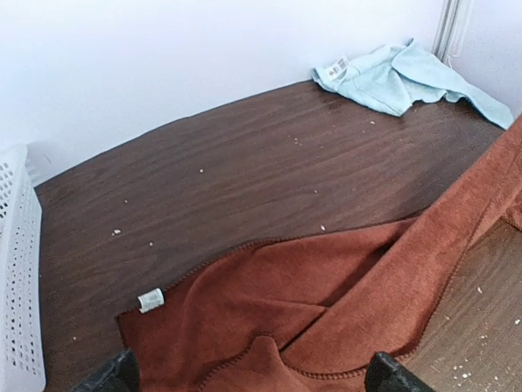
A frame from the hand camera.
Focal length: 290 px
side shift to align with the white label at (151,300): left: 102 millimetres
